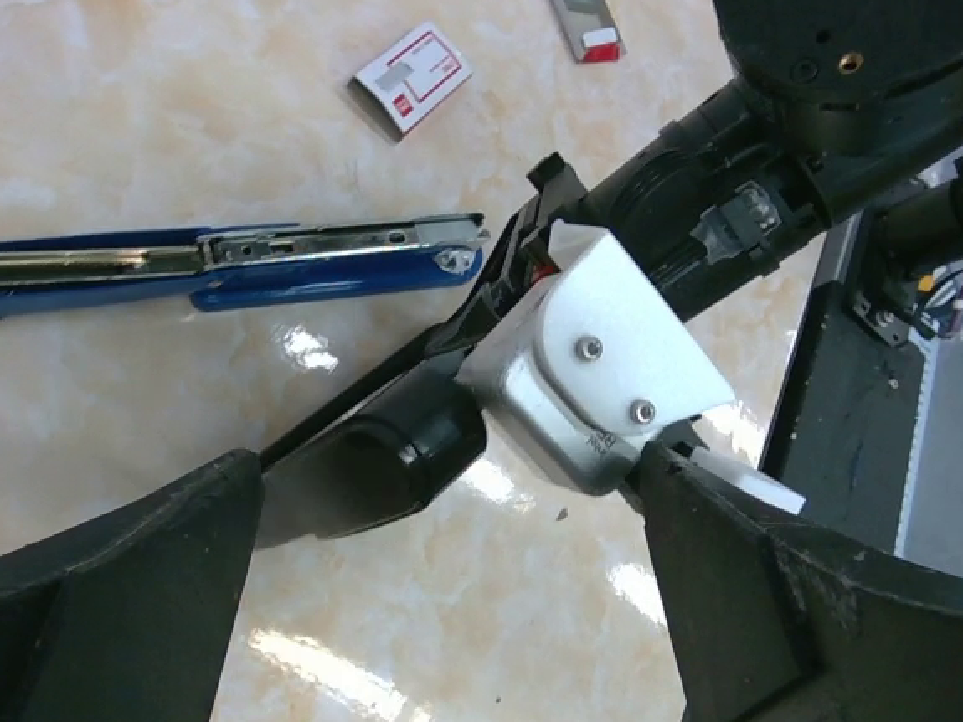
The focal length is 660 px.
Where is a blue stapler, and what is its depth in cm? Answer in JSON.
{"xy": [270, 263], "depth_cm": 28.0}
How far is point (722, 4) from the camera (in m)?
0.127
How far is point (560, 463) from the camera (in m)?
0.145
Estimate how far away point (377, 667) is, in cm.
29.0
